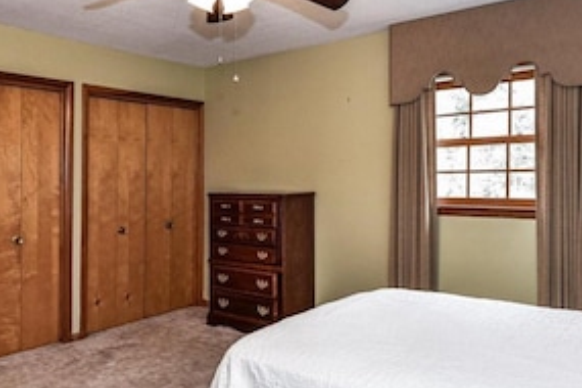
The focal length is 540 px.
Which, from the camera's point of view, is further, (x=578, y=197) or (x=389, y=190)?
(x=389, y=190)

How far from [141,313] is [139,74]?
83.3 inches

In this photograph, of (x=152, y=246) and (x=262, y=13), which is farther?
(x=152, y=246)

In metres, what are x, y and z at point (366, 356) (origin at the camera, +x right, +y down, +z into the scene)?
(0.24, 0.53, 1.77)

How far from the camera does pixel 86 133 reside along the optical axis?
171 inches

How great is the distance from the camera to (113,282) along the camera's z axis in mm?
4582

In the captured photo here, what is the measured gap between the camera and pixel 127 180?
4.66m

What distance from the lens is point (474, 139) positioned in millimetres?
3762

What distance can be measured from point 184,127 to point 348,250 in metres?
2.03

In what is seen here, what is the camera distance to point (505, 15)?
3358 millimetres

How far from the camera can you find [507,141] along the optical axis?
3.62m

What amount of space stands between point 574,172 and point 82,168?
353 cm

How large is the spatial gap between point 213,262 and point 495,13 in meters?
2.85

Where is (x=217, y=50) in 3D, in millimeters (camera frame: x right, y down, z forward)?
(-632, -1233, 4602)

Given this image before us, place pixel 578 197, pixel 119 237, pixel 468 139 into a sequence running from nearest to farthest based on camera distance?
pixel 578 197 < pixel 468 139 < pixel 119 237

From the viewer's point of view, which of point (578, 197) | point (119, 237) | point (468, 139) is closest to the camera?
point (578, 197)

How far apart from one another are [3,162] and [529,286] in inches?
145

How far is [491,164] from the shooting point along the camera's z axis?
369cm

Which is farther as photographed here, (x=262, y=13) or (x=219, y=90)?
(x=219, y=90)

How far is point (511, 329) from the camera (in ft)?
6.95

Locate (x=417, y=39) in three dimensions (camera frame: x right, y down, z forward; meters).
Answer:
(0.88, -1.07, 3.76)

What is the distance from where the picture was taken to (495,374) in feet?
5.35

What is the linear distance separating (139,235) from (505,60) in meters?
3.25
